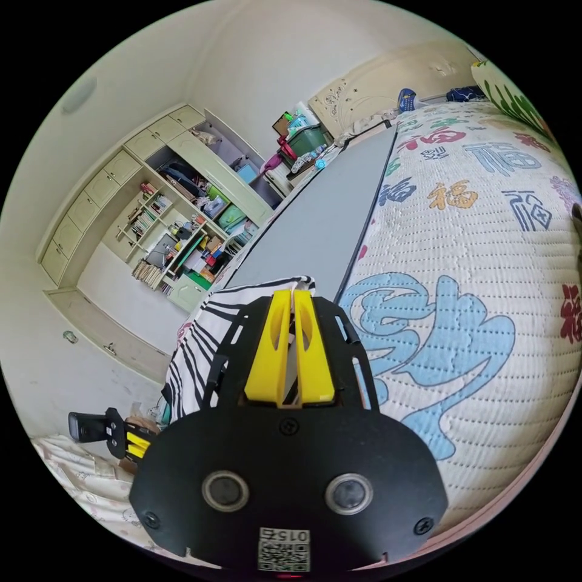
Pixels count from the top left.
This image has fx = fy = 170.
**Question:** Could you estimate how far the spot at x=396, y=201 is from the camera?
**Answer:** around 28.6 centimetres

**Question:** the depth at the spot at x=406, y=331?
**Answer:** around 15.8 centimetres

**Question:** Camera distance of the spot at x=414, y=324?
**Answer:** around 15.6 centimetres

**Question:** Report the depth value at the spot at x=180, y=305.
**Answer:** around 286.8 centimetres

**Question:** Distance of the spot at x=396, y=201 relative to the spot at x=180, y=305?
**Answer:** around 345.7 centimetres

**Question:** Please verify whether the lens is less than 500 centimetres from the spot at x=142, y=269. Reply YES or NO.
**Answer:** YES

